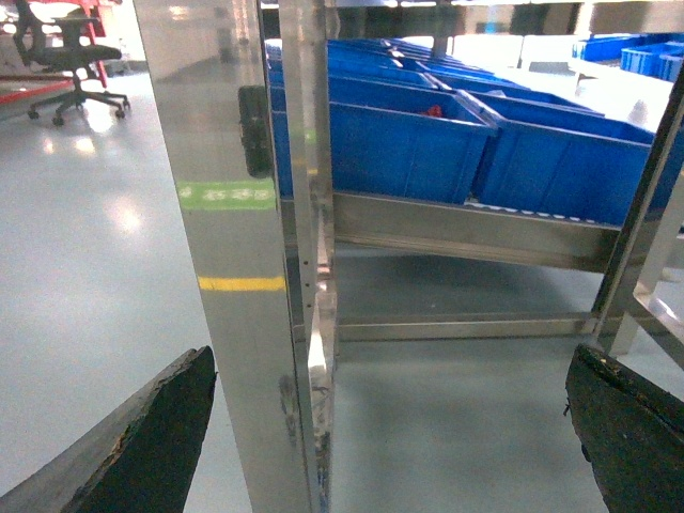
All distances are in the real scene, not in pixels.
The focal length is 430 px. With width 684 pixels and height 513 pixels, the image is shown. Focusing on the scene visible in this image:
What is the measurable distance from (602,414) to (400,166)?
77.0 centimetres

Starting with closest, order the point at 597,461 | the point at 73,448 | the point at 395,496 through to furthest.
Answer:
the point at 73,448, the point at 597,461, the point at 395,496

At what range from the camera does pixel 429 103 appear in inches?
42.10

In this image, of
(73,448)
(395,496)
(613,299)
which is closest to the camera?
(73,448)

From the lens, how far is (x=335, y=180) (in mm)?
838

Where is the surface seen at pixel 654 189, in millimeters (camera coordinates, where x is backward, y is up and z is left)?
(-719, 127, -519)

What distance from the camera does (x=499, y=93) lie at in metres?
1.429

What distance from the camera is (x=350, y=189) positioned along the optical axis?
84.7 cm

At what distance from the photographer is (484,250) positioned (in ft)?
2.852

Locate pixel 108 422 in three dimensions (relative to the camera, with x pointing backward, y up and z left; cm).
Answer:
(-7.3, -2.7, 4.1)

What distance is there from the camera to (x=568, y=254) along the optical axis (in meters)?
0.880

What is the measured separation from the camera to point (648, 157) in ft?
2.447

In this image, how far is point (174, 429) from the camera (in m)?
0.083

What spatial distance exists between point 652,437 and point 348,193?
2.455ft

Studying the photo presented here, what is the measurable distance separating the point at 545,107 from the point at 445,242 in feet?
1.768

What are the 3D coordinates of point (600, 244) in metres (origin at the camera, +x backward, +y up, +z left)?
(-0.868, 0.041, -0.512)

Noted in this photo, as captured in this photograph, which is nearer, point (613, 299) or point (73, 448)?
point (73, 448)

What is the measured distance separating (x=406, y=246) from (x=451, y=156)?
0.634 feet

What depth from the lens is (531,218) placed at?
83.6 cm

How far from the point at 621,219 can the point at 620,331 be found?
254mm

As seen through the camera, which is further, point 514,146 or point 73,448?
point 514,146

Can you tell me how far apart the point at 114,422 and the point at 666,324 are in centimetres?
85.7
